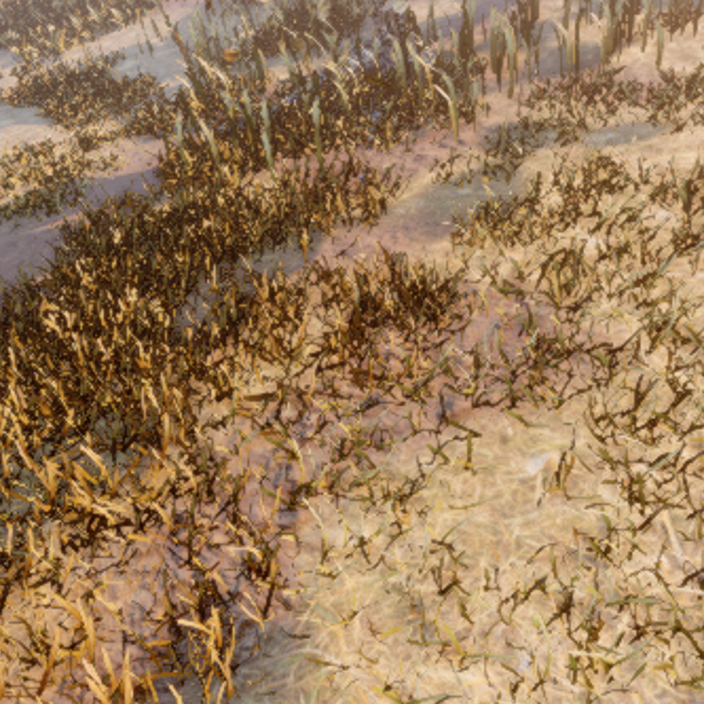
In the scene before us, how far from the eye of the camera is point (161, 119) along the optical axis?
1406cm

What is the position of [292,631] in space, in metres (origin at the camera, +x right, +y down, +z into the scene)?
(-0.38, 1.79, 4.13)

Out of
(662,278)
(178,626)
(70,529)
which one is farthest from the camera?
(662,278)

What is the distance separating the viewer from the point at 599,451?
4.64 meters

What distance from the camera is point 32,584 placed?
4531 mm

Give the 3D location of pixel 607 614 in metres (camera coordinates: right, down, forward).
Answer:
(1.50, 1.56, 3.92)

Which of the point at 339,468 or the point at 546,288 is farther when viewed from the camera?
the point at 546,288

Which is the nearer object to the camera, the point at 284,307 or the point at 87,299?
the point at 284,307

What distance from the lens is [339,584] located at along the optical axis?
432 cm

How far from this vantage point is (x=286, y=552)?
4.57 m

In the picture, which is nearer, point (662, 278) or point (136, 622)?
point (136, 622)

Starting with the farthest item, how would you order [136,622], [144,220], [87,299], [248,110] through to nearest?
[248,110] → [144,220] → [87,299] → [136,622]

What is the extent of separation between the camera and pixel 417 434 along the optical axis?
5.32m

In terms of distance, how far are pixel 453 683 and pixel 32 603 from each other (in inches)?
111

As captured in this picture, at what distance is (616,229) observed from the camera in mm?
7455

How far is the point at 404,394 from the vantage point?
573 centimetres

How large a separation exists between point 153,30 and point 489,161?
58.4 ft

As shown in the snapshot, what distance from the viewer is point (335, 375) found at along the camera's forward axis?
18.9ft

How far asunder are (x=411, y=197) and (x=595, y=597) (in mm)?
6326

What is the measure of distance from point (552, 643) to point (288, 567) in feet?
5.71

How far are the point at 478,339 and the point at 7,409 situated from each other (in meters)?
4.24

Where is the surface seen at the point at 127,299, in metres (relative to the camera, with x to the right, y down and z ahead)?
(-2.52, -0.56, 7.56)

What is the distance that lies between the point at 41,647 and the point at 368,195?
6.28 metres
